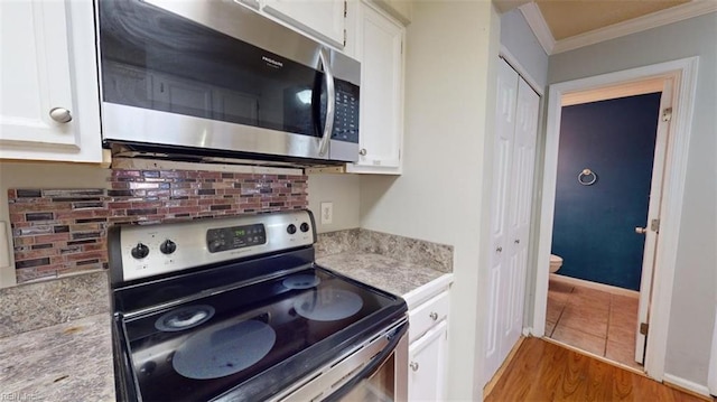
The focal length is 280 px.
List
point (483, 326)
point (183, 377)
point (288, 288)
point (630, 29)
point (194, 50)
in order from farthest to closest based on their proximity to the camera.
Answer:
1. point (630, 29)
2. point (483, 326)
3. point (288, 288)
4. point (194, 50)
5. point (183, 377)

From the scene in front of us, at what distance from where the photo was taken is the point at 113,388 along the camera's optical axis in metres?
0.54

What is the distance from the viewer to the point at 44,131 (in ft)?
1.76

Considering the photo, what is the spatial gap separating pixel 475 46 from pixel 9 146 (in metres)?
1.37

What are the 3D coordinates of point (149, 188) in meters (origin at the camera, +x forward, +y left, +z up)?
(0.92, 0.69, 0.04)

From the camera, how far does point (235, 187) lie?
3.66 feet

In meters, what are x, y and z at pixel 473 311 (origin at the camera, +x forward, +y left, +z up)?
(1.20, -0.50, -0.48)

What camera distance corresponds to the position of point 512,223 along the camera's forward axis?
5.99ft

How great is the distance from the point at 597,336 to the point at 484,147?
2.28 metres

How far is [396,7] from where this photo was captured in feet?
3.98

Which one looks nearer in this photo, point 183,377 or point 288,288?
point 183,377

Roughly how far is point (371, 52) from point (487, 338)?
5.44 feet

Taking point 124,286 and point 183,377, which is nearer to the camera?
point 183,377

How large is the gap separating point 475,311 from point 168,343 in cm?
111

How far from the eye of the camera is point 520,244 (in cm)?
201

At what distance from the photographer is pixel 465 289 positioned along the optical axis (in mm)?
1215

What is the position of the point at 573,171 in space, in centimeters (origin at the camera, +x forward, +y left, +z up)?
(343, -265, 36)

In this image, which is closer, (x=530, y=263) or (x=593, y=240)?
(x=530, y=263)

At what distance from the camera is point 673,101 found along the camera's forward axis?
1718 millimetres

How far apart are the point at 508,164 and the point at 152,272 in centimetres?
176

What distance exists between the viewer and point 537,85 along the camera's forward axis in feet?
6.47

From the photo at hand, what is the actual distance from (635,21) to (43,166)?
3005 mm

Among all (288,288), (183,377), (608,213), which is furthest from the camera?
(608,213)
